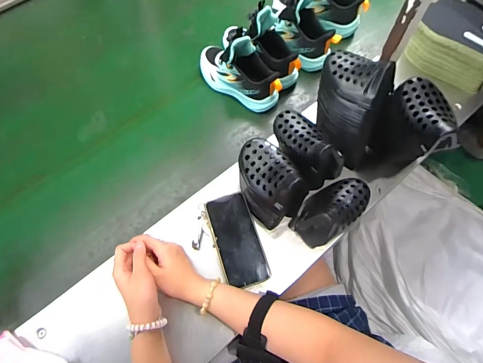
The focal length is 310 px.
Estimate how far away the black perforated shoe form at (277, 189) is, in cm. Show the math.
Edge pixels: (246, 141), (293, 216)
Actual span across the view: about 14.7 cm
Span in pixels = sqrt((293 - 246)^2 + (216 - 141)^2) = 89 px
Distance from the camera = focal length * actual span / span in pixels = 310 * 14.7 / 89 = 51.2 cm
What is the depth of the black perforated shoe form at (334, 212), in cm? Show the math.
Edge pixels: (363, 180), (303, 241)
Actual span across the view: about 14.5 cm
Span in pixels = sqrt((363 - 303)^2 + (241 - 180)^2) = 86 px
Distance from the camera = focal length * actual span / span in pixels = 310 * 14.5 / 86 = 52.3 cm
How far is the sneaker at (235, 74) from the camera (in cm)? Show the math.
Edge pixels: (210, 45), (263, 112)
Actual span across the view: about 18.4 cm
Span in pixels = sqrt((263 - 210)^2 + (112 - 45)^2) = 85 px
Distance from the camera = focal length * actual span / span in pixels = 310 * 18.4 / 85 = 67.1 cm
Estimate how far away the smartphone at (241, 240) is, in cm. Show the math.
Edge pixels: (221, 197), (251, 286)
Actual span across the view: about 16.1 cm
Span in pixels = sqrt((251 - 221)^2 + (286 - 197)^2) = 94 px
Distance from the camera = focal length * actual span / span in pixels = 310 * 16.1 / 94 = 53.1 cm
